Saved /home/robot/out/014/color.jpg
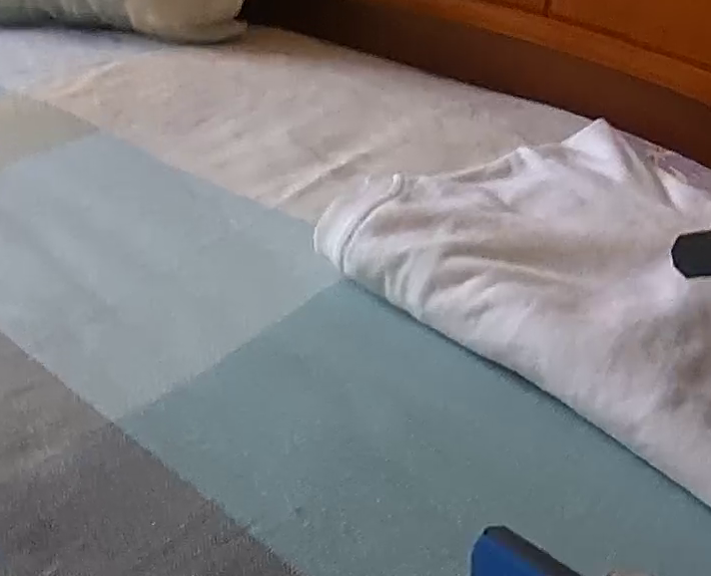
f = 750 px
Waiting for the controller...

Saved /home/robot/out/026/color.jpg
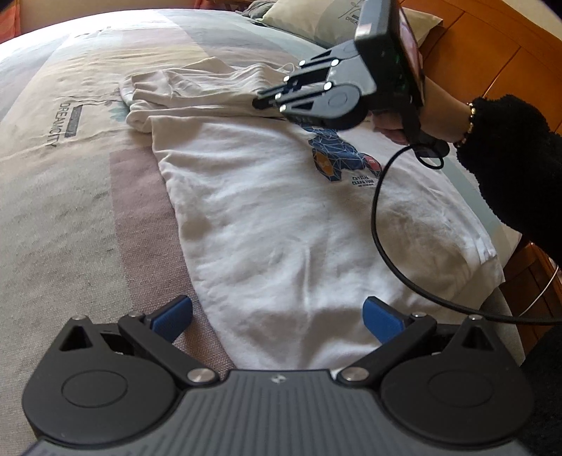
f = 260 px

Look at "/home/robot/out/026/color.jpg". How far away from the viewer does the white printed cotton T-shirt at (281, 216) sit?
20.7 cm

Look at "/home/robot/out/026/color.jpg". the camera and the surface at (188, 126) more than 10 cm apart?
yes

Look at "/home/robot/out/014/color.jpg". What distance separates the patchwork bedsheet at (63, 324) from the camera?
31.3 cm

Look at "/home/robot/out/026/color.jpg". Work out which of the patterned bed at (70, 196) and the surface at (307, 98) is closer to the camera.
the patterned bed at (70, 196)

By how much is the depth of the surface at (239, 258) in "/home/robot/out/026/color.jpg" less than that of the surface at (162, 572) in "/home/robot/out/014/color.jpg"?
4.3 cm

